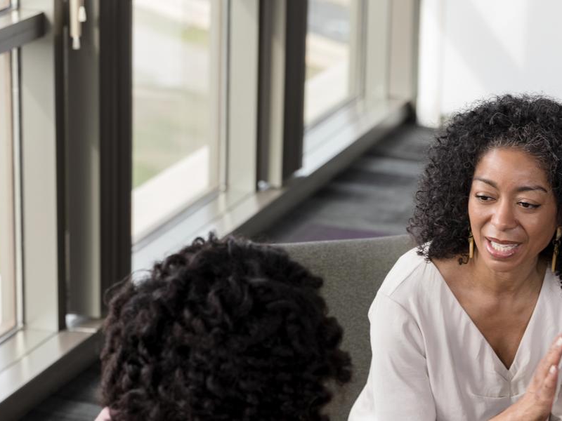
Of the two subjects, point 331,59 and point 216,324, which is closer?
point 216,324

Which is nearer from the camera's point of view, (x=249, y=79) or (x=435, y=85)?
(x=249, y=79)

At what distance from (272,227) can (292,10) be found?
746 mm

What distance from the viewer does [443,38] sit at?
233 inches

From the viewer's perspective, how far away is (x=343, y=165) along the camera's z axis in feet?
17.2

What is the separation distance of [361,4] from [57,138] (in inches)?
112

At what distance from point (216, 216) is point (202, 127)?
0.30 m

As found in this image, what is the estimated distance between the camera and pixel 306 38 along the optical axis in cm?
469

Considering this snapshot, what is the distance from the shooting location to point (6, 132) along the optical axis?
10.2 ft

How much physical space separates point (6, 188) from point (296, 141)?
169cm

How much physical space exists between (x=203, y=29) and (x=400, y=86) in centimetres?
198

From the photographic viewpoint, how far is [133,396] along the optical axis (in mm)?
1184

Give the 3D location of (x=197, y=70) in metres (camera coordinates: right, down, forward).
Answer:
(-0.27, -0.45, 4.21)

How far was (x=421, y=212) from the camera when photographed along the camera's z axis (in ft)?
6.30

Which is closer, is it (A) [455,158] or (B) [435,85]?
(A) [455,158]

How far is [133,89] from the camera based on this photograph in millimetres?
3635

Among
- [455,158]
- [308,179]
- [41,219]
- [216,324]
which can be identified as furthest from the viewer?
[308,179]

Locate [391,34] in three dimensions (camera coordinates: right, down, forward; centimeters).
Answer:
(50, -80, 591)

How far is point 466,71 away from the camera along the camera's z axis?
5905mm

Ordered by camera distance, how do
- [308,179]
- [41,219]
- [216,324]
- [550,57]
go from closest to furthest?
[216,324]
[41,219]
[308,179]
[550,57]

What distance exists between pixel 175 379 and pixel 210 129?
3.26 m

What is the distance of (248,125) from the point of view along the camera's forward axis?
174 inches

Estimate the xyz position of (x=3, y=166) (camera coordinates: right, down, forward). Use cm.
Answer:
(-67, -11, 313)
